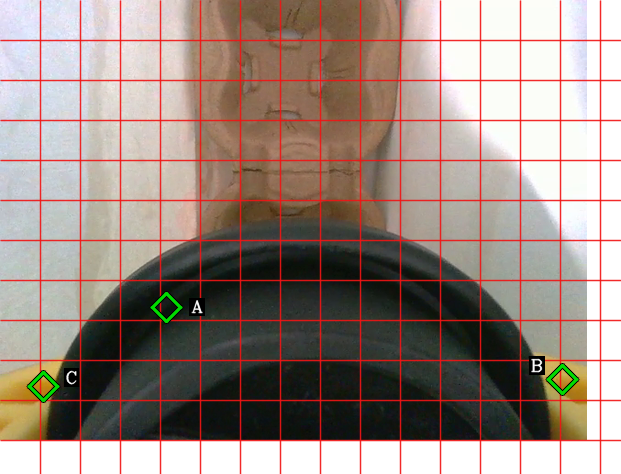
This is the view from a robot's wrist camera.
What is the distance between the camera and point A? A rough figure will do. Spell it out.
Seven centimetres
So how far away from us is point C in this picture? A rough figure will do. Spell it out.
Seven centimetres
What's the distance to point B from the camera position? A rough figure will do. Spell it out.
Seven centimetres
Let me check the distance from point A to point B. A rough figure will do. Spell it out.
Eight centimetres
